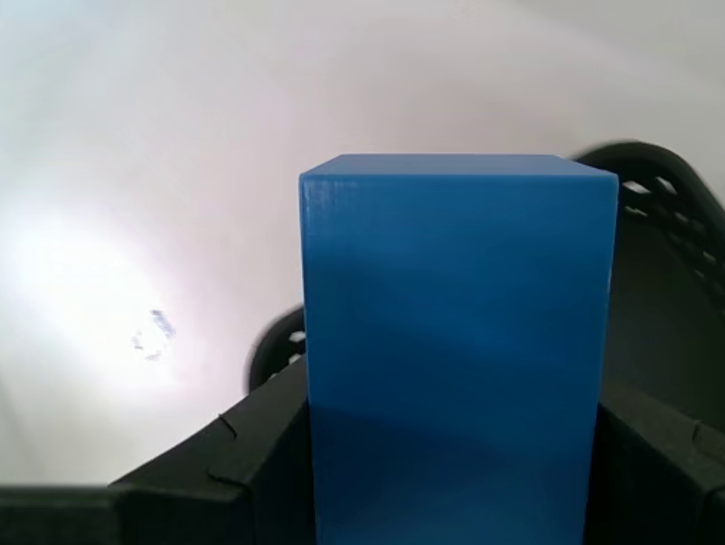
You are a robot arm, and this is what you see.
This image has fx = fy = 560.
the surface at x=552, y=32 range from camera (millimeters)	302
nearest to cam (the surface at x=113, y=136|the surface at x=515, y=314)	surface at x=515, y=314
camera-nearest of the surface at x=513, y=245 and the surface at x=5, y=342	surface at x=513, y=245
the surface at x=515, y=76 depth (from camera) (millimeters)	304
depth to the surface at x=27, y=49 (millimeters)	557
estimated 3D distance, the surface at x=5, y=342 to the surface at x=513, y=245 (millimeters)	457
